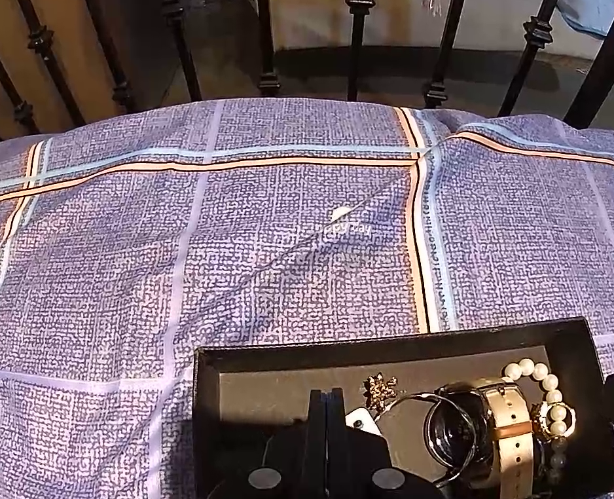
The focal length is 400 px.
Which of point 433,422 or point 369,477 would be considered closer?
point 369,477

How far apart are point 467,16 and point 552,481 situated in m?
0.97

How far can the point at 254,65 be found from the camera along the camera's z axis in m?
1.17

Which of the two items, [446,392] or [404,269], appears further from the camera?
[404,269]

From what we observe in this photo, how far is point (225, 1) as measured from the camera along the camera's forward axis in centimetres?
142.9

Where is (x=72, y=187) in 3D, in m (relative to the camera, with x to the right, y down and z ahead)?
(-0.182, -0.052, 0.272)

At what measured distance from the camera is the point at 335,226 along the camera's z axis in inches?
9.02

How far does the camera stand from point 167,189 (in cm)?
26.3

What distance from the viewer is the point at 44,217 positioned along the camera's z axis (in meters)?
0.25

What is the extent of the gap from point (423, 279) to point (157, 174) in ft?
0.63

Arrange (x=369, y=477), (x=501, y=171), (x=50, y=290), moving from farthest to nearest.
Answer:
(x=501, y=171)
(x=50, y=290)
(x=369, y=477)

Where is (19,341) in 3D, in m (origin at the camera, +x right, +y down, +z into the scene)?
(-0.187, 0.053, 0.206)

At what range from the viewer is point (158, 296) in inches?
8.71

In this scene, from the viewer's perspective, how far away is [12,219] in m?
0.26

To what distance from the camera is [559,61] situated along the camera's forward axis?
32.69 inches

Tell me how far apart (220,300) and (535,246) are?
205mm

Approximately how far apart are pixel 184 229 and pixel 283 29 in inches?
30.52

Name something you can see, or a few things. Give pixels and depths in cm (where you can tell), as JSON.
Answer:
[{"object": "watch", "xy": [509, 437], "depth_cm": 12.9}, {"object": "pearl bracelet", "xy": [545, 378]}]
